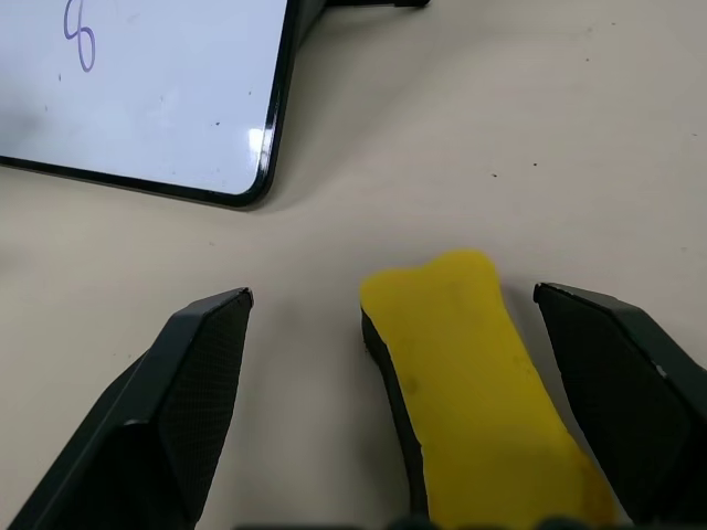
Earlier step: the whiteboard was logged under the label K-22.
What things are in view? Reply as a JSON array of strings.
["whiteboard with a purple-blue pen mark", "yellow and black eraser", "two black gripper fingers", "pale tabletop"]
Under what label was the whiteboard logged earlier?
The whiteboard was logged under the label K-22.
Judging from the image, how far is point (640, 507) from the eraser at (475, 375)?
1.3 inches
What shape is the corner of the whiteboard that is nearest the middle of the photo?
That corner of the whiteboard is rounded.
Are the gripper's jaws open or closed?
The gripper's jaws are open, with a gap between them.
